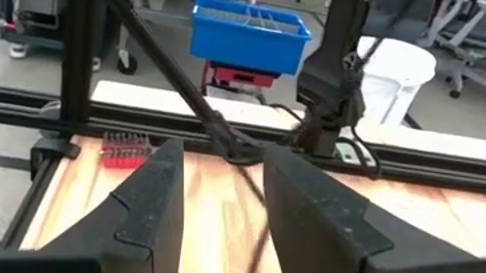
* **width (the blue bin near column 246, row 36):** 20.2 in.
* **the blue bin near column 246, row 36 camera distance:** 77.9 in.
